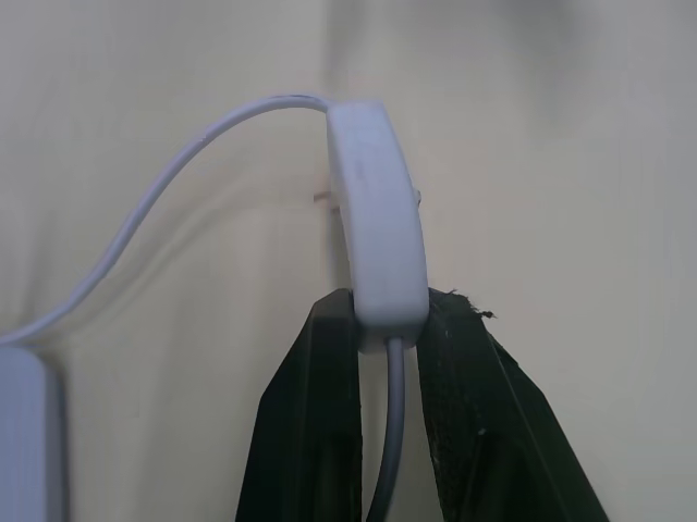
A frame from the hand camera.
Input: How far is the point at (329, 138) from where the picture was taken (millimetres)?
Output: Around 99 millimetres.
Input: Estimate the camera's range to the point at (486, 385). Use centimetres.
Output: Around 6.5 centimetres.
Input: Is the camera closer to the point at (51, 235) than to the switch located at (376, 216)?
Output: No.
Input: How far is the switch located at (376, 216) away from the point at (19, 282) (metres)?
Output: Around 0.144 metres.
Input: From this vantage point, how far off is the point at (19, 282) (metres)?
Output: Around 0.153 metres.
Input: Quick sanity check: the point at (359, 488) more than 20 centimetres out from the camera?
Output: No.
